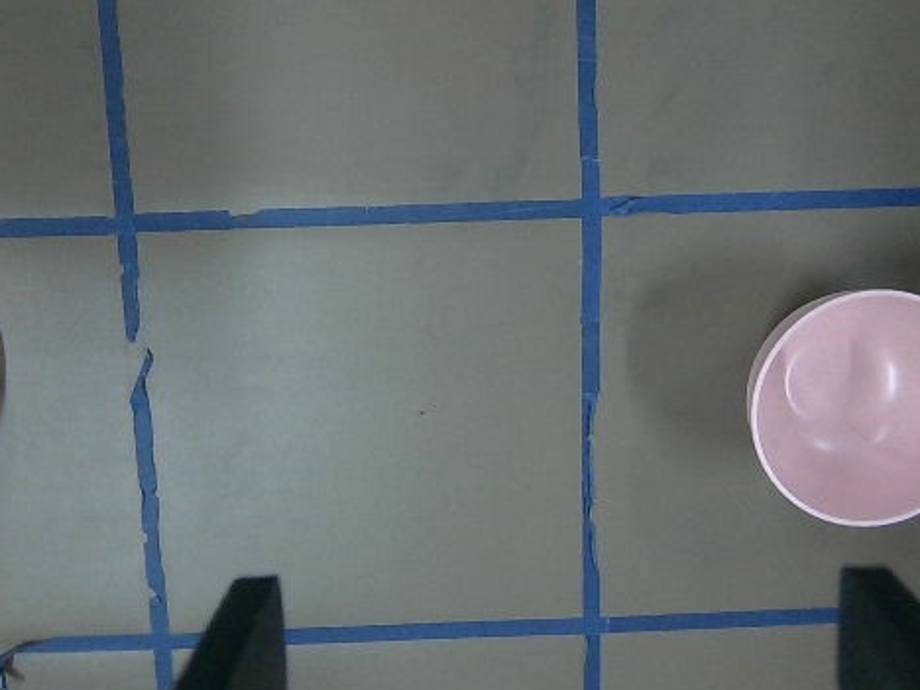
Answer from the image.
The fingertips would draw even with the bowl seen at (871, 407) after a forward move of 0.33 m.
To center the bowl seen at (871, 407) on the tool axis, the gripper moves 0.19 m to the right and 0.05 m down.
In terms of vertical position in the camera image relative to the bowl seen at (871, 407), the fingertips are further down.
